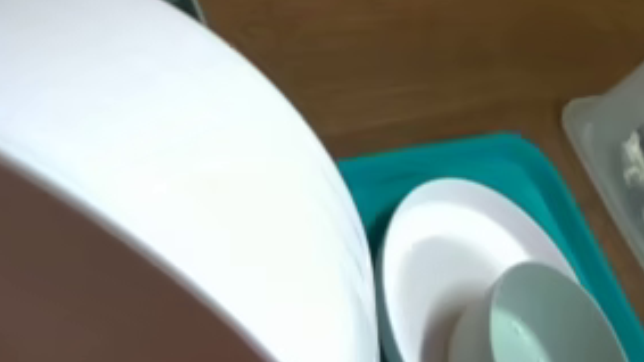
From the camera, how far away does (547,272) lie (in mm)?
422

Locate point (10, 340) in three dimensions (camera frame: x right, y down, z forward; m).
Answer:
(-0.057, 0.029, 0.141)

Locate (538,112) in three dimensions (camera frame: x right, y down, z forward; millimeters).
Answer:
(188, -59, 628)

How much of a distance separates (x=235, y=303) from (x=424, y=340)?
351 millimetres

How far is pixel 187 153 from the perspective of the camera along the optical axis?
7.6 centimetres

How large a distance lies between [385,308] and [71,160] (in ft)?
1.092

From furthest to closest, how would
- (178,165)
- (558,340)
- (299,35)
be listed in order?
(299,35) > (558,340) > (178,165)

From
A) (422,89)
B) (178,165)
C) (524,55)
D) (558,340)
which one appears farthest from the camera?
(524,55)

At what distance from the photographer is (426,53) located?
566mm

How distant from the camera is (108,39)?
0.082 metres

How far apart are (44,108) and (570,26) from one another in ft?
2.507

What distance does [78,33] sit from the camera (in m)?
0.080

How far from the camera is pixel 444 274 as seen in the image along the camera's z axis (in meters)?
0.443

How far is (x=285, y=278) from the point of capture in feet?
0.249

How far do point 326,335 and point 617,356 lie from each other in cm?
39.9

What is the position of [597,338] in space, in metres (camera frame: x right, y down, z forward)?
(0.165, 0.094, 0.432)

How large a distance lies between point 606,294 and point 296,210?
504 millimetres

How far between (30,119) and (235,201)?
21 millimetres

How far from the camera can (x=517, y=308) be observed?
0.439 metres

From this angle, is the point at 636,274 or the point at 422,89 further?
the point at 636,274

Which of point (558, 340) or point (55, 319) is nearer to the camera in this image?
point (55, 319)

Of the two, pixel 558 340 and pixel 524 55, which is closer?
pixel 558 340

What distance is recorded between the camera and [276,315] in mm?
71
